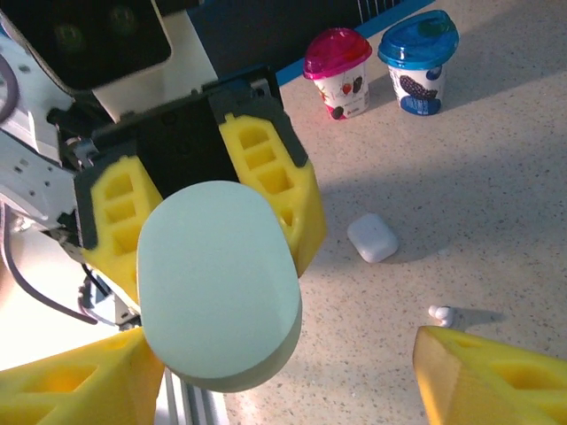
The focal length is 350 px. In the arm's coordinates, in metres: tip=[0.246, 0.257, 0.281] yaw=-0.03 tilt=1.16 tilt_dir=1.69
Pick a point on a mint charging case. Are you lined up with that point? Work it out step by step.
Mint charging case: pixel (217, 283)
Going straight down, the gripper lands at: (289, 344)
Gap right in the picture ≈ -0.012 m
Gap up in the picture ≈ 0.010 m
Picture right, in the arm's axes = (cos(yaw), sin(yaw)) = (cos(-0.03), sin(-0.03)) = (1.000, -0.030)
Picture up, in the arm's axes = (-sin(yaw), cos(yaw)) = (0.030, 1.000)
Move = gap right * picture right + gap up * picture up = -0.012 * (1.000, -0.030) + 0.010 * (0.030, 1.000) = (-0.012, 0.010) m
Goal = tip + move = (0.246, 0.257) + (-0.012, 0.010) = (0.234, 0.267) m
Distance to move = sqrt((-0.012)^2 + 0.010^2) = 0.016 m
Lined up (within 0.02 m)? 0.016 < 0.02, so yes
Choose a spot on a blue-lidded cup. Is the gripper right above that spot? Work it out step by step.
Blue-lidded cup: pixel (418, 62)
Going straight down, the gripper lands at: (289, 344)
Gap right in the picture ≈ 0.117 m
Gap up in the picture ≈ 0.382 m
Picture right, in the arm's axes = (cos(yaw), sin(yaw)) = (cos(-0.03), sin(-0.03)) = (1.000, -0.030)
Picture up, in the arm's axes = (-sin(yaw), cos(yaw)) = (0.030, 1.000)
Move = gap right * picture right + gap up * picture up = 0.117 * (1.000, -0.030) + 0.382 * (0.030, 1.000) = (0.128, 0.378) m
Goal = tip + move = (0.246, 0.257) + (0.128, 0.378) = (0.374, 0.635) m
Distance to move = sqrt(0.128^2 + 0.378^2) = 0.399 m
Lined up (within 0.02 m)? 0.399 >= 0.02, so no
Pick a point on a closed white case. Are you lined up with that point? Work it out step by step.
Closed white case: pixel (372, 237)
Going straight down, the gripper lands at: (289, 344)
Gap right in the picture ≈ 0.019 m
Gap up in the picture ≈ 0.194 m
Picture right, in the arm's axes = (cos(yaw), sin(yaw)) = (cos(-0.03), sin(-0.03)) = (1.000, -0.030)
Picture up, in the arm's axes = (-sin(yaw), cos(yaw)) = (0.030, 1.000)
Move = gap right * picture right + gap up * picture up = 0.019 * (1.000, -0.030) + 0.194 * (0.030, 1.000) = (0.025, 0.193) m
Goal = tip + move = (0.246, 0.257) + (0.025, 0.193) = (0.271, 0.450) m
Distance to move = sqrt(0.025^2 + 0.193^2) = 0.195 m
Lined up (within 0.02 m)? 0.195 >= 0.02, so no
